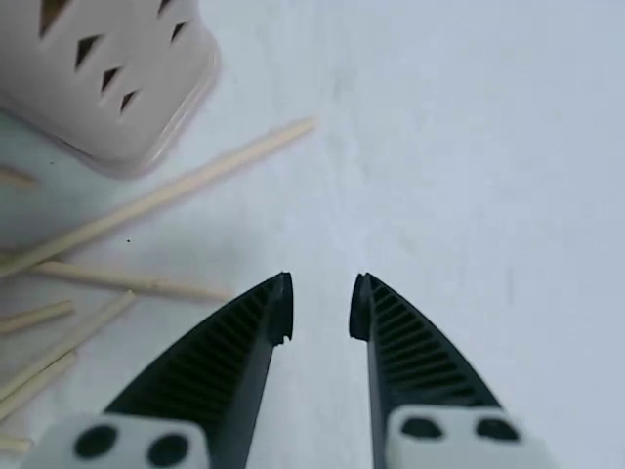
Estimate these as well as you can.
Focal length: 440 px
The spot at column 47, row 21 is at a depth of 9 cm.
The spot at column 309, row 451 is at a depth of 18 cm.
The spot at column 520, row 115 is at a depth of 21 cm.
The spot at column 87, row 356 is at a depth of 17 cm.
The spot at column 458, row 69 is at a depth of 21 cm.
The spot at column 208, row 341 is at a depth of 10 cm.
